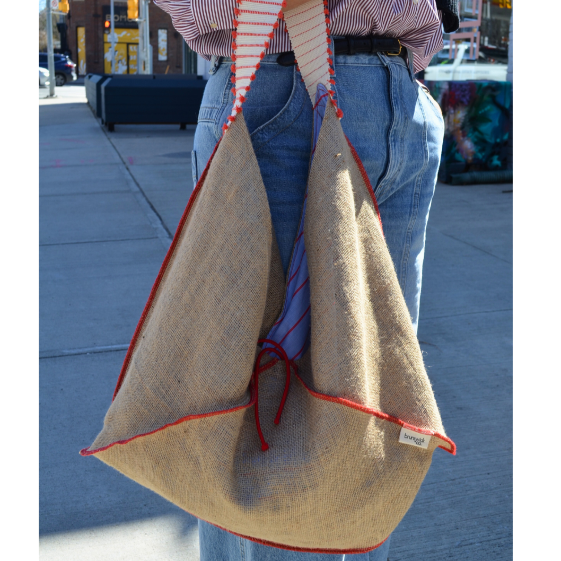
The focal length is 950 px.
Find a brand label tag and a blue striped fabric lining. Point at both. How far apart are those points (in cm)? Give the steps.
Brand label tag: at (414, 438), depth ≈ 129.8 cm
Blue striped fabric lining: at (299, 272), depth ≈ 140.0 cm
Gap across the image ≈ 27.5 cm
Depth gap = 140.0 − 129.8 = 10.2 cm
Straight-line distance = √(gap across the image² + depth gap²) = √(27.5² + 10.2²) = 29.3 cm
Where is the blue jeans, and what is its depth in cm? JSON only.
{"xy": [282, 160], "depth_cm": 140.4}
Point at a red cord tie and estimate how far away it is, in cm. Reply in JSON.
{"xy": [256, 379], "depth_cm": 133.0}
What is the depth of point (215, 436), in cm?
127.5
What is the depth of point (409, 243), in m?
1.566
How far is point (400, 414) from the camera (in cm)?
130.3
